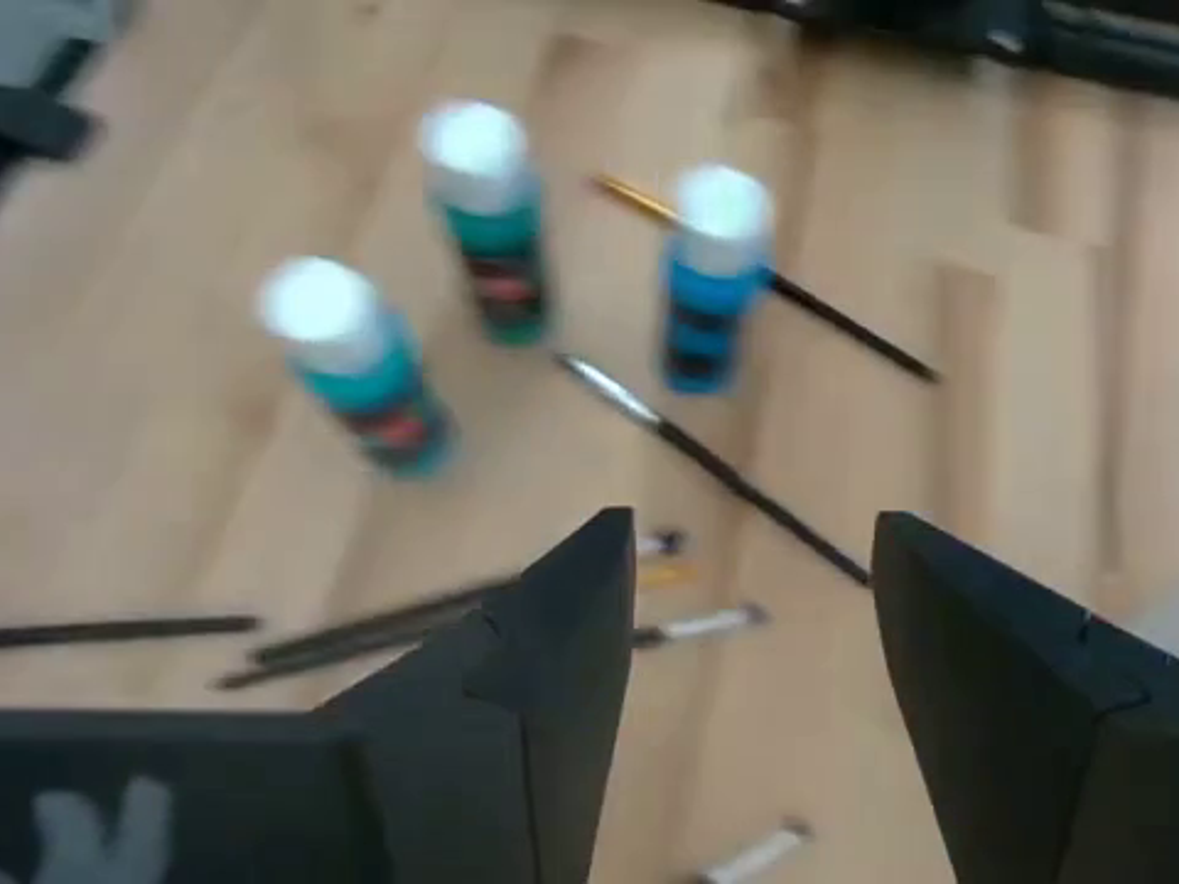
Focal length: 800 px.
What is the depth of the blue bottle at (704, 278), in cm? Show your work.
Actual span: about 3.3 cm
Opposite edges: (665, 277), (766, 281)
Span in the image = sqrt((766 - 665)^2 + (281 - 277)^2) = 101 px
Depth = focal length * actual span / span in the image = 800 * 3.3 / 101 = 26.1 cm
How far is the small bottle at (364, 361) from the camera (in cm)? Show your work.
Actual span: about 3.2 cm
Opposite edges: (323, 397), (407, 325)
Span in the image = sqrt((407 - 323)^2 + (397 - 325)^2) = 111 px
Depth = focal length * actual span / span in the image = 800 * 3.2 / 111 = 23.1 cm
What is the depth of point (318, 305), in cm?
21.3
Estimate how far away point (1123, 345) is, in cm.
34.4
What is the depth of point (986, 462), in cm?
31.9
